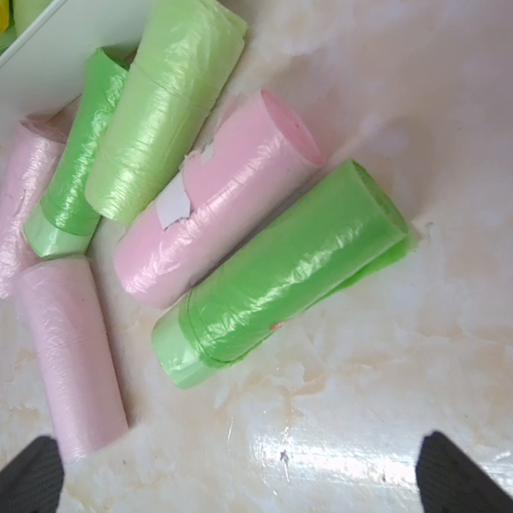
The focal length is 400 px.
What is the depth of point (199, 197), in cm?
20.8
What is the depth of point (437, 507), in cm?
8.6
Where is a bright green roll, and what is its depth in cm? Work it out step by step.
Location: (60, 227)
Endpoints: (49, 257), (122, 66)
Size in the image = sqrt((122 - 49)**2 + (257 - 66)**2) = 204 px
Actual size ~ 14.3 cm
Depth = focal length * actual size / size in the image = 400 * 14.3 / 204 = 28.0 cm
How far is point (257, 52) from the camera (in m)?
0.243
